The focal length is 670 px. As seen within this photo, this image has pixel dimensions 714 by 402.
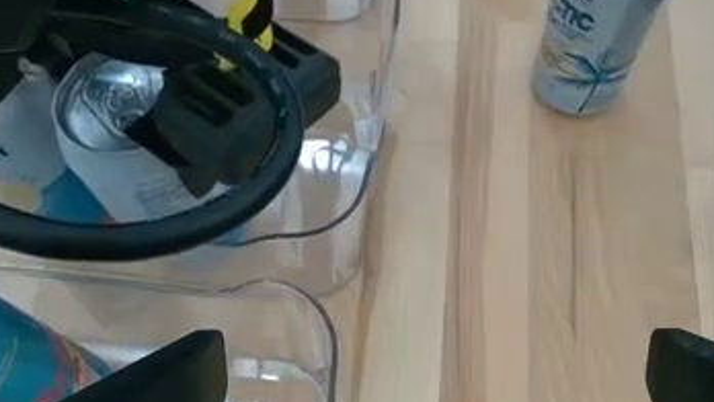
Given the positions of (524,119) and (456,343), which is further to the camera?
(524,119)

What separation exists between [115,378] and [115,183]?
0.23 m

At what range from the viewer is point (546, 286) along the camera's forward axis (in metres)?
0.37

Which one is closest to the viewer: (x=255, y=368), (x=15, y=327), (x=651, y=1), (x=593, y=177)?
(x=15, y=327)

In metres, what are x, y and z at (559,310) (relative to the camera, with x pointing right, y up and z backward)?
(0.112, -0.061, -0.361)

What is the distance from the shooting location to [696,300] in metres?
0.36

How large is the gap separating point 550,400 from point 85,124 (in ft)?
0.86

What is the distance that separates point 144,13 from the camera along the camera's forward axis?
0.682 feet

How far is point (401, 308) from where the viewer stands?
0.37 m

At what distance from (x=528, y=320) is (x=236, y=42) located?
0.23 metres

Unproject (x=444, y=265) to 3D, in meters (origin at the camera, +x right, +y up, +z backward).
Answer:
(0.050, -0.037, -0.378)

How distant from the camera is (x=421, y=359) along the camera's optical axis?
0.35m

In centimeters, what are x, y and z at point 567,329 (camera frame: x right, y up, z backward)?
(11.5, -7.0, -35.6)

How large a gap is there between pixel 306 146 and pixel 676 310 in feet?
0.77

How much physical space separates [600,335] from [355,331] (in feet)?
0.44

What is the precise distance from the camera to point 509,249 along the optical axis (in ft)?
1.24

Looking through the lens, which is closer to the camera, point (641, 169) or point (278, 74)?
point (278, 74)

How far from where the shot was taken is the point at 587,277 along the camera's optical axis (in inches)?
14.48

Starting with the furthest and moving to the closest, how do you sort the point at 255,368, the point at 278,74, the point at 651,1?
the point at 255,368, the point at 651,1, the point at 278,74

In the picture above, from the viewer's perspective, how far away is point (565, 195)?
392 mm

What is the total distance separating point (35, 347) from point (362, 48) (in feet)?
0.92

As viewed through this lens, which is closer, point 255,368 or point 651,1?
point 651,1

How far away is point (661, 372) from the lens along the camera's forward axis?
0.333 ft
